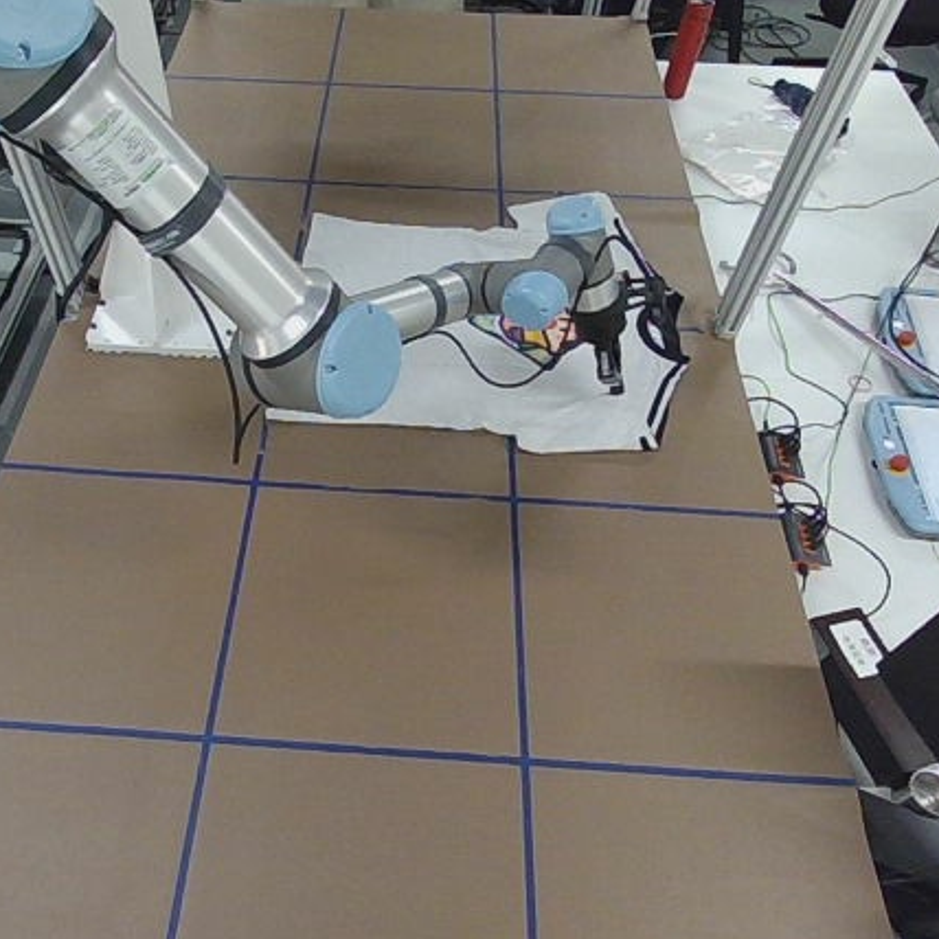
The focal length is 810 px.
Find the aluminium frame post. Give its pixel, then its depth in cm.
(865, 44), 101.8 cm
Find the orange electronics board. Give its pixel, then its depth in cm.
(784, 457), 138.0 cm
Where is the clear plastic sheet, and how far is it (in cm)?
(744, 156), 196.0 cm
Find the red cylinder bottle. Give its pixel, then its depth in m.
(694, 34), 1.976 m
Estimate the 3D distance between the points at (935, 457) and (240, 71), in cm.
172.0
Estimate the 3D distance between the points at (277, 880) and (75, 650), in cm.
40.7
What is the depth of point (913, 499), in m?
1.333
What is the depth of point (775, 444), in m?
1.386
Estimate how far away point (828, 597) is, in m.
1.261
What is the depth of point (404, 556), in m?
1.180
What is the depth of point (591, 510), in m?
1.231
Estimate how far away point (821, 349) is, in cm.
157.6
